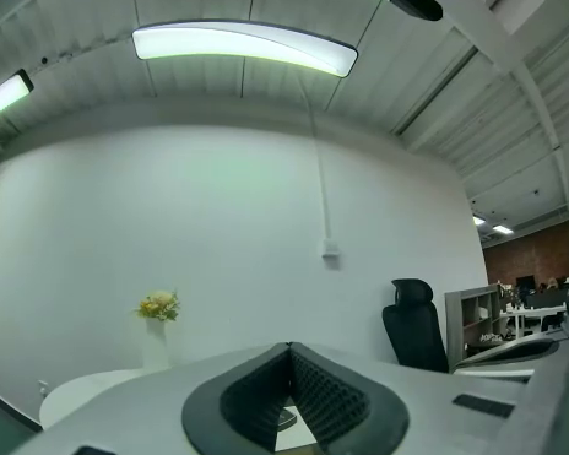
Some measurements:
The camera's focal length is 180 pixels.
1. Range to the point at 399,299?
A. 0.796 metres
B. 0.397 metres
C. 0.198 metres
A
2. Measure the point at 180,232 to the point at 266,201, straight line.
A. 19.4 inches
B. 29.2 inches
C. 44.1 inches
A
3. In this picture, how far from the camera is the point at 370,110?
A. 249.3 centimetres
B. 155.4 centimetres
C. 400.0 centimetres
B
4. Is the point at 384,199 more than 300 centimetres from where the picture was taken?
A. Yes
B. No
B
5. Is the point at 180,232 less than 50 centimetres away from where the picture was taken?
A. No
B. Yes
A
